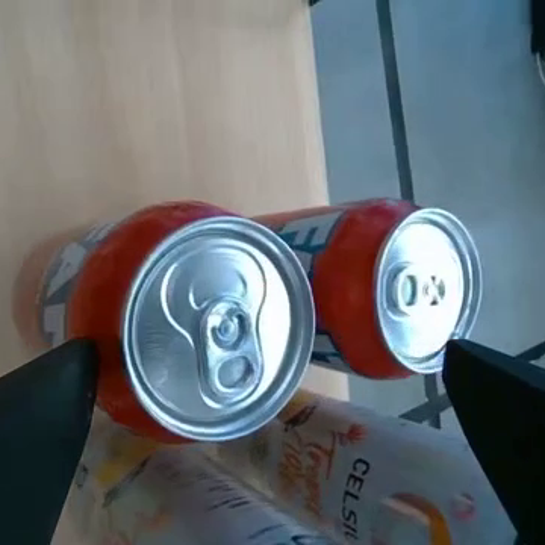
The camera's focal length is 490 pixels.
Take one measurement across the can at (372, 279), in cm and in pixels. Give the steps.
Real size ≈ 6.0 cm
Endpoints: (361, 202), (386, 378)
Apparent size = √((386 - 361)² + (378 - 202)²) = 178 px
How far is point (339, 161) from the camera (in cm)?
166.4
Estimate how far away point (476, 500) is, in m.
0.144
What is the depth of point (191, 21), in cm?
24.9
